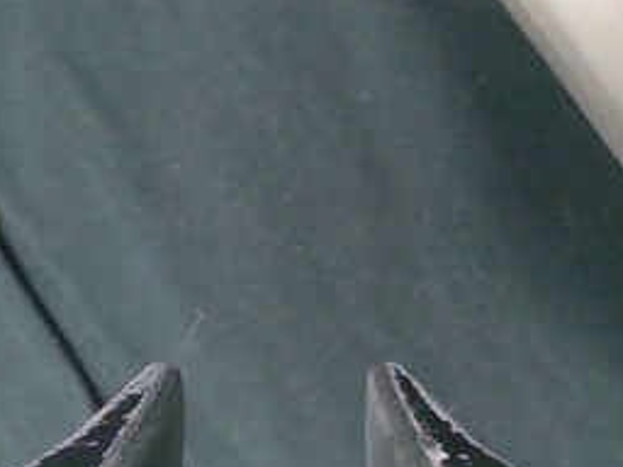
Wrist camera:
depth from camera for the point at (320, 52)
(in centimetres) The point at (320, 52) appears at a camera distance of 18.4 cm.
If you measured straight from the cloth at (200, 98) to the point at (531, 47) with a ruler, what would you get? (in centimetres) In the real scene, the cloth at (200, 98) and the point at (531, 47) are separated by 7.1 cm, point to point.
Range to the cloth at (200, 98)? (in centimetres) The cloth at (200, 98) is at a depth of 20.0 cm.
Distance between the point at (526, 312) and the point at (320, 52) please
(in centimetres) distance from the point at (526, 312) to the point at (320, 52) is roughly 6.3 cm
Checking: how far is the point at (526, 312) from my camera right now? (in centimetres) As far as I can tell, the point at (526, 312) is 17.8 cm from the camera.
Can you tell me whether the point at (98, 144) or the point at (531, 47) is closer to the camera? Of the point at (98, 144) and the point at (531, 47), nearest the camera position is the point at (531, 47).
